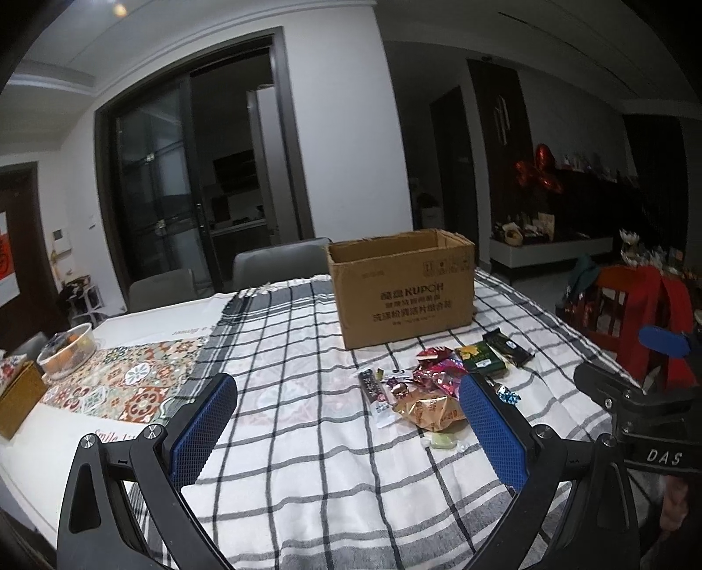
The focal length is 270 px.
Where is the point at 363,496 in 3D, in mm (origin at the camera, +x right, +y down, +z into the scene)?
(14, 187, 203)

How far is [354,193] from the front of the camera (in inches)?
58.44

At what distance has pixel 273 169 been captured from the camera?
153.9 cm

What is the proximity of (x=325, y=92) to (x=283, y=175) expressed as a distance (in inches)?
23.17

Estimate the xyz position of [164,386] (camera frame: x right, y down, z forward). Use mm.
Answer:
(-343, 164, 400)

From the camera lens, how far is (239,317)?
64.8cm

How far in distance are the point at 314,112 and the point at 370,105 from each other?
12.92 inches

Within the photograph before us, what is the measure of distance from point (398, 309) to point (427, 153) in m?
3.705

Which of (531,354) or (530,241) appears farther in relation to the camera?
(530,241)

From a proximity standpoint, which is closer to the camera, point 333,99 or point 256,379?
point 256,379

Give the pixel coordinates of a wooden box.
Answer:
(20, 399)

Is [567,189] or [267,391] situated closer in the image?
[267,391]

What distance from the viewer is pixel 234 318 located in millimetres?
646

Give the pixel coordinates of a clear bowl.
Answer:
[68,351]

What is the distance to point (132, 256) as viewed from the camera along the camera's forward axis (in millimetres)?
1564

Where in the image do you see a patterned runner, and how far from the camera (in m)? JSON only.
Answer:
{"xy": [127, 386], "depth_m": 0.402}

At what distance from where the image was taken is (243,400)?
1.170 feet

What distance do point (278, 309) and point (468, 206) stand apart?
288.8cm

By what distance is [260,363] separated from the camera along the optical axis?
44.3cm

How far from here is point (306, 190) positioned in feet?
4.785
